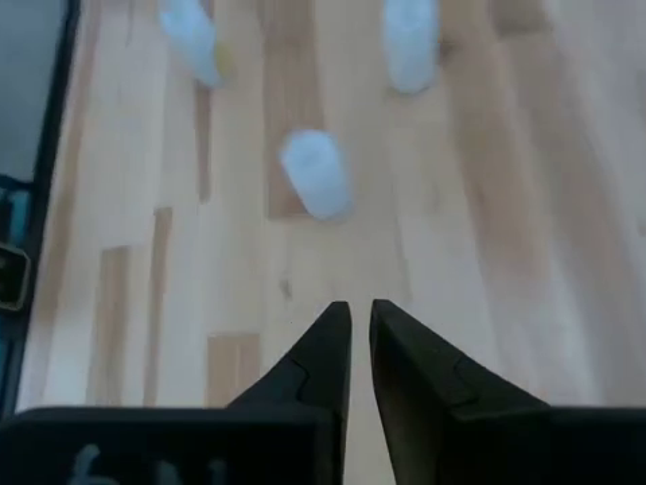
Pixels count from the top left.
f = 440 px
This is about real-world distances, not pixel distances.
Euclidean the spot at pixel (504, 264)–the spot at pixel (230, 139): 21.5cm
the spot at pixel (155, 134) depth: 35.4cm
the spot at pixel (120, 442) z distance from camera: 3.3cm
nearer the camera, the spot at pixel (438, 231) or the spot at pixel (167, 177): The spot at pixel (438, 231)
the spot at pixel (362, 169) distance from lens: 30.3cm
